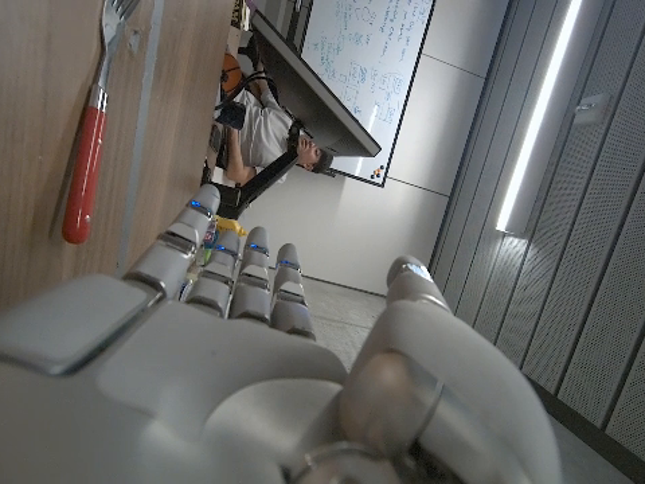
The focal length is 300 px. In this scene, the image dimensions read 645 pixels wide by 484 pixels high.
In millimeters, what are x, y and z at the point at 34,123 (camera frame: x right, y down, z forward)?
(-161, -61, 162)

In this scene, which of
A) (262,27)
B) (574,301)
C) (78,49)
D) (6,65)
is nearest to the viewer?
(6,65)

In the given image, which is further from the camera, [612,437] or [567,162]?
[567,162]

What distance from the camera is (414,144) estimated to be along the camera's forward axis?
2.297 m

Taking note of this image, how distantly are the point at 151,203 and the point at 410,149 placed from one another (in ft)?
7.298

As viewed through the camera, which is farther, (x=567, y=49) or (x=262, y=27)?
(x=567, y=49)

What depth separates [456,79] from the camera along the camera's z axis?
2.267 meters

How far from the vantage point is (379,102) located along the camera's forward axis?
2046 mm

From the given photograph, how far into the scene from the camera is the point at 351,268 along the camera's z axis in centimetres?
240.0

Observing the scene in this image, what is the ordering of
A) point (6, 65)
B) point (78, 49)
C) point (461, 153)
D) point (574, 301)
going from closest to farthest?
point (6, 65), point (78, 49), point (574, 301), point (461, 153)

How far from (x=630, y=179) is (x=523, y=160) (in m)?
0.471

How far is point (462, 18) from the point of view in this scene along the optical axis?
86.52 inches

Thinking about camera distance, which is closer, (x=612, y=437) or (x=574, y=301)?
(x=612, y=437)

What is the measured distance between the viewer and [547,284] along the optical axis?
1515 millimetres

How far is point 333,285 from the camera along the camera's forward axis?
2.396 m

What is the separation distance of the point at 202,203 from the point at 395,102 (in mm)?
2179

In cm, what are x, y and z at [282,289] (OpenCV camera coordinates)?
(-1.9, 2.1, 13.8)

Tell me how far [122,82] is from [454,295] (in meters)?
2.237

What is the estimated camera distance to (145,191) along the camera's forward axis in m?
0.320

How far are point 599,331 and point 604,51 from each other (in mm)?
1222

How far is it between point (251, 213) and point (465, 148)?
1707 mm

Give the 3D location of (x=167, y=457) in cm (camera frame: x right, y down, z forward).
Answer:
(-2.5, 3.2, 4.6)

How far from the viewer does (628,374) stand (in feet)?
3.750
